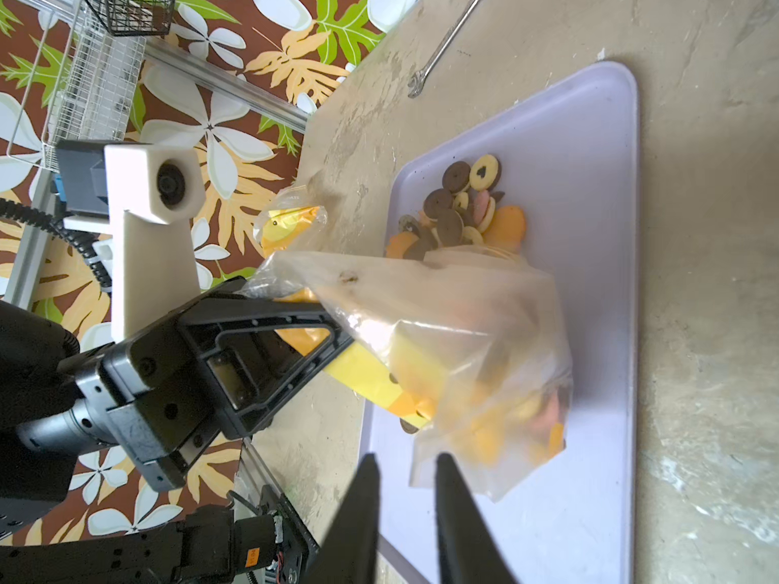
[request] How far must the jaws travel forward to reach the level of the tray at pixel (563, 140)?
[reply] Approx. 8.3 in
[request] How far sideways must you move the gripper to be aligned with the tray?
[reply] Right 4.6 in
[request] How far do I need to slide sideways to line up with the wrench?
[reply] Right 2.1 in
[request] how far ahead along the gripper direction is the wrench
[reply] Approx. 16.2 in
